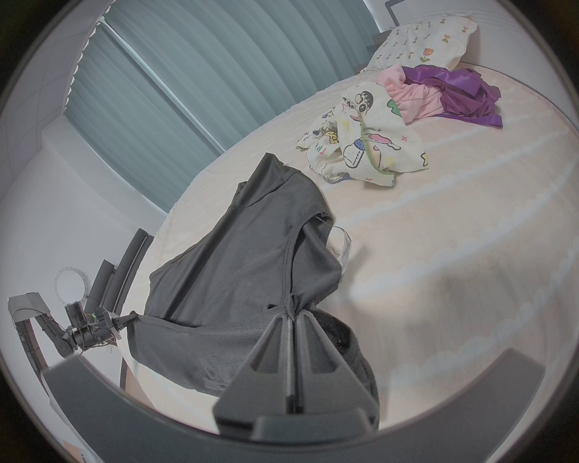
the point at x=179, y=199 behind the point at x=268, y=153 (depth) (cm) = 77
farther-by the point at x=194, y=279 vs the point at x=353, y=191 (cm) = 8
lens-to-point at x=265, y=307 distance (cm) = 16
the point at x=352, y=149 depth (from camera) (cm) = 14
sensor-to-point at x=261, y=118 distance (cm) = 121
